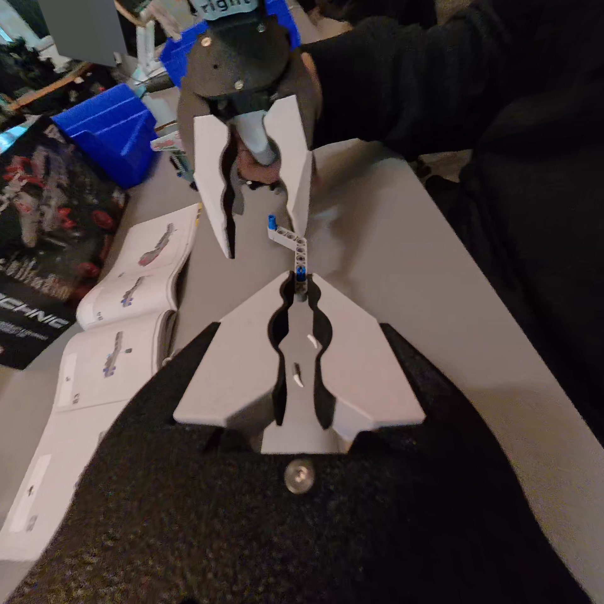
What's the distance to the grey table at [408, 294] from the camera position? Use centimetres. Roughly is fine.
21 cm
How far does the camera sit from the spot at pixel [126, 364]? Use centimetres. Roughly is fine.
24 cm
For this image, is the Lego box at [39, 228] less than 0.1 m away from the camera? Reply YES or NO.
NO
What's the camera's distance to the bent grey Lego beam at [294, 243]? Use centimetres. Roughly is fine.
16 cm
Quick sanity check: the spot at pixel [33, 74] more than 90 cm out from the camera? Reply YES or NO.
YES
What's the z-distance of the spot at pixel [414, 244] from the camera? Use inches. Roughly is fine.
9 in
